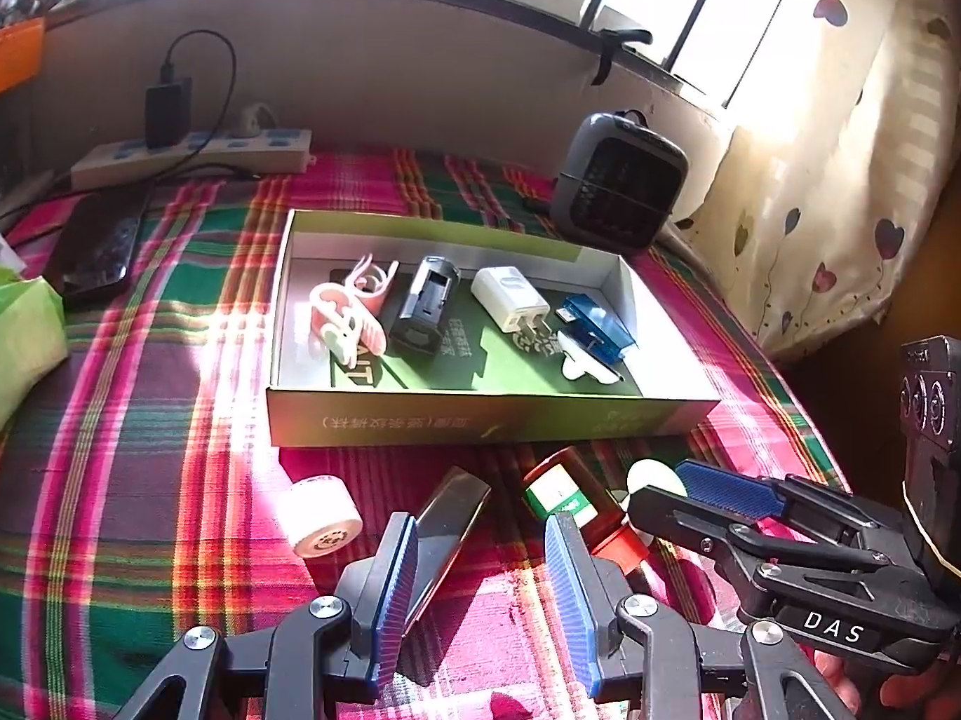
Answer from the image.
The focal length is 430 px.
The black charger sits 22.0 cm from the camera.
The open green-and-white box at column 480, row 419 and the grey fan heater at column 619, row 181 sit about 29.7 cm from each other.
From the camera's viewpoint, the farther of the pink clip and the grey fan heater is the grey fan heater.
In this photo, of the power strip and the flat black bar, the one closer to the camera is the flat black bar.
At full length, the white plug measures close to 5.0 cm.
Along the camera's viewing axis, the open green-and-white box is 18.0 cm out.
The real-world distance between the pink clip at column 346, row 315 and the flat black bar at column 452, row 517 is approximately 11.2 cm.
